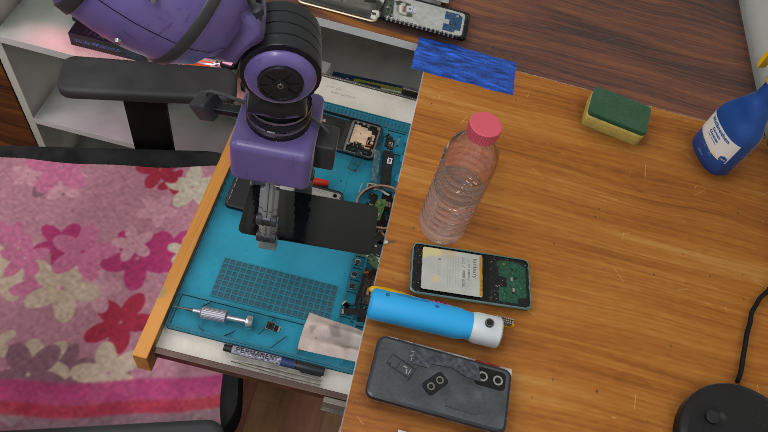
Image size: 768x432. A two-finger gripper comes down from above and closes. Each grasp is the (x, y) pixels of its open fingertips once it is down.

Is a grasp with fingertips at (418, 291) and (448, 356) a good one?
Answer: Yes

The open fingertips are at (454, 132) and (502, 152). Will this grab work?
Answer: Yes

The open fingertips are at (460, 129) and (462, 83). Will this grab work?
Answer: No

